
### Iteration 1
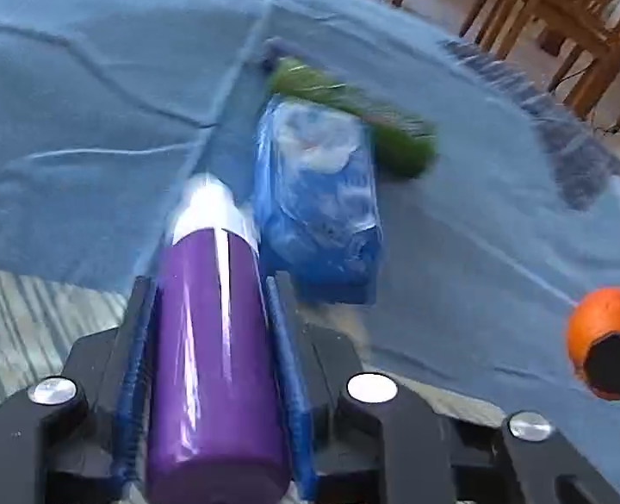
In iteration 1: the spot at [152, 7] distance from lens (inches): 11

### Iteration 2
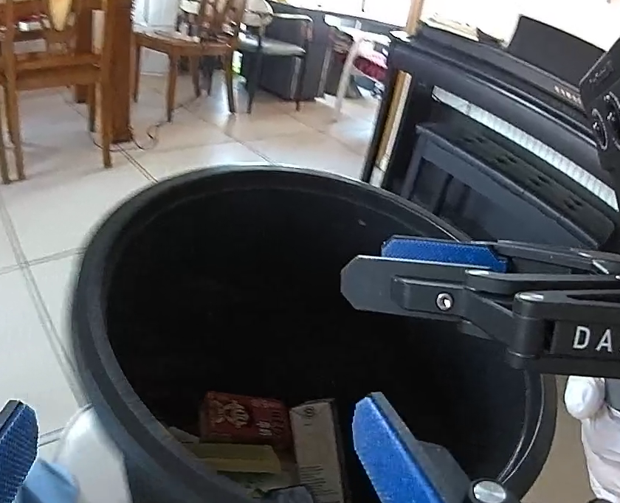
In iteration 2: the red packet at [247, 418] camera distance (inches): 17
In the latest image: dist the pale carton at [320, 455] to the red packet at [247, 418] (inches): 3
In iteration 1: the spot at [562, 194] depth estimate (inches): 13
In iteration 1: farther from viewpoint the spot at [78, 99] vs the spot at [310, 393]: spot at [78, 99]
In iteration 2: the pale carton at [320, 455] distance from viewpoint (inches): 16
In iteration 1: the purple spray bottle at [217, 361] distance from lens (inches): 4
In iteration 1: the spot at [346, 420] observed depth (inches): 3
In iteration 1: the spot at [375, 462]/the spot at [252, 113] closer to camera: spot at [375, 462]
